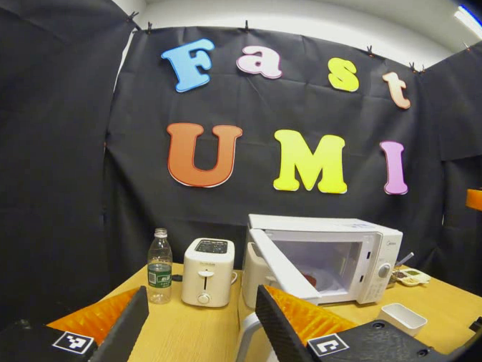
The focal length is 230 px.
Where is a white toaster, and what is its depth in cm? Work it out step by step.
Location: (204, 277)
Edges: (183, 270), (233, 274)
Size in the image = sqrt((233 - 183)^2 + (274 - 270)^2) = 50 px
True size: about 11.1 cm
Distance from the camera = focal length * true size / size in the image = 230 * 11.1 / 50 = 51.1 cm
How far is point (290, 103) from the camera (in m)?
0.894
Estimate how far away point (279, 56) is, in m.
0.888
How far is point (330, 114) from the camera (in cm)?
88.0
